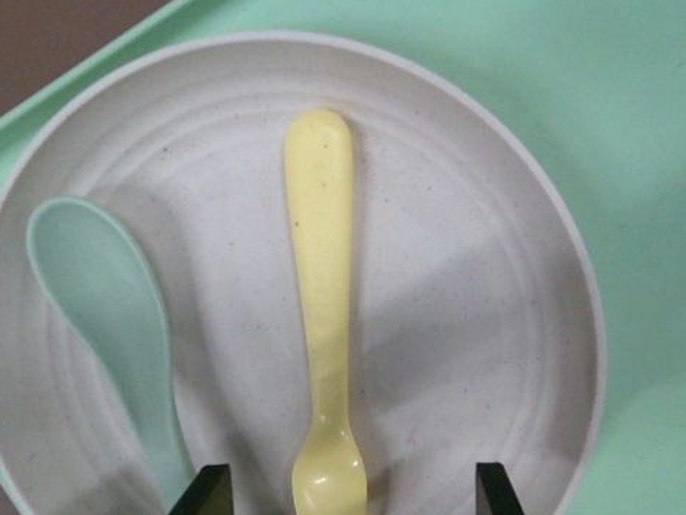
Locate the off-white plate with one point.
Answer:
(475, 291)

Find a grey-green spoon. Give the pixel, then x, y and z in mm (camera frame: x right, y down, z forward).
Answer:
(104,306), at (-77, 16, 190)

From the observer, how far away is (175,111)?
18.2 centimetres

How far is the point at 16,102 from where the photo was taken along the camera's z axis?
20.9 cm

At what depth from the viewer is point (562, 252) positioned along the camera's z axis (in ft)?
0.527

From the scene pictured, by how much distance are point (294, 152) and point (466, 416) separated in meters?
0.105

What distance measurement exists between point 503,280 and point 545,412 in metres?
0.046

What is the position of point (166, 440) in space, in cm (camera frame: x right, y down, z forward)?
(-5.5, 5.8, 18.0)

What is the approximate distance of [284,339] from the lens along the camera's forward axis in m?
0.194

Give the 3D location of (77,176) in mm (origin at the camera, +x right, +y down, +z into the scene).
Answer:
(-84, -26, 188)

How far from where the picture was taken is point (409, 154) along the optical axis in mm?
180

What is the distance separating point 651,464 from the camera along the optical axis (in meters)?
0.184

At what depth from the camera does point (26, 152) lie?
174 millimetres

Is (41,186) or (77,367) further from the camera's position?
(77,367)

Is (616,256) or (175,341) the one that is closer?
(616,256)

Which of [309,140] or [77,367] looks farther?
[77,367]

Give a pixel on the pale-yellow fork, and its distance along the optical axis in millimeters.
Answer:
(321, 291), 185 millimeters

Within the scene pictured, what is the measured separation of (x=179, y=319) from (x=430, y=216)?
0.304 ft

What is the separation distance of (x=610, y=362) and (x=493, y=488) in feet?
0.251

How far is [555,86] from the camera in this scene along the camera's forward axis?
0.177m
